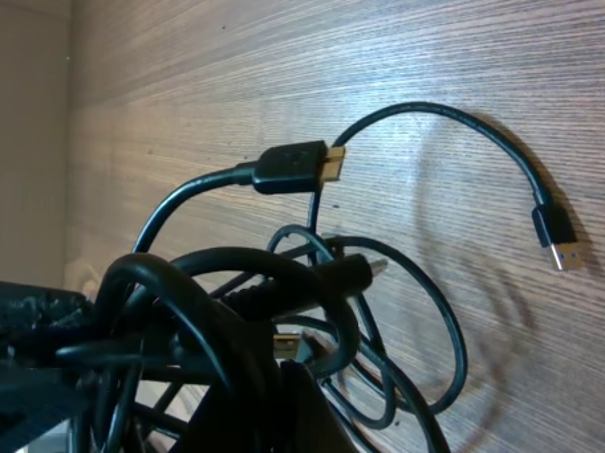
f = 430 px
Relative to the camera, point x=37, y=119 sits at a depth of 77.7 cm.
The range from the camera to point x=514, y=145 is 22.9 cm.
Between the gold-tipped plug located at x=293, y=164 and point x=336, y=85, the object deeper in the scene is point x=336, y=85.
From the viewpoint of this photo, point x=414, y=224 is 27.3 cm away.
